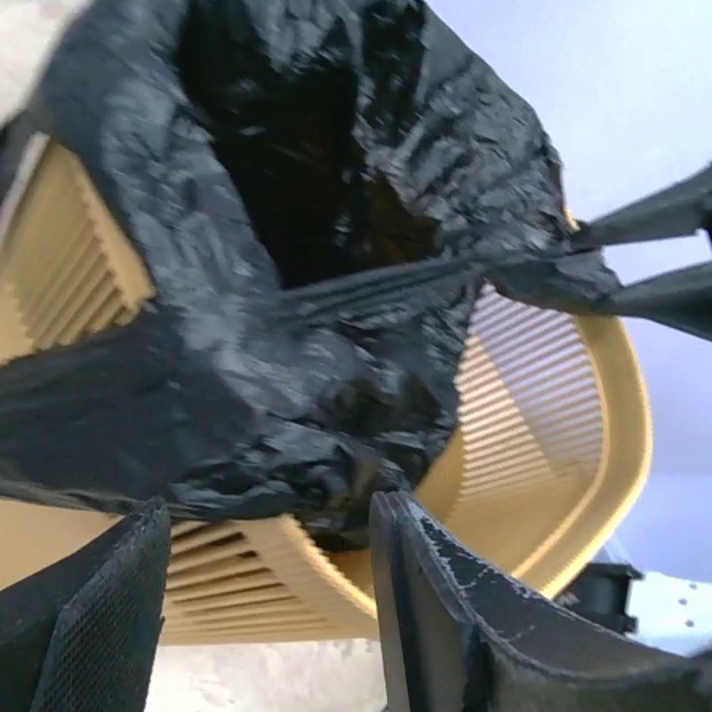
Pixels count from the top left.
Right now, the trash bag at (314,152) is 20.9 cm from the gripper tips.
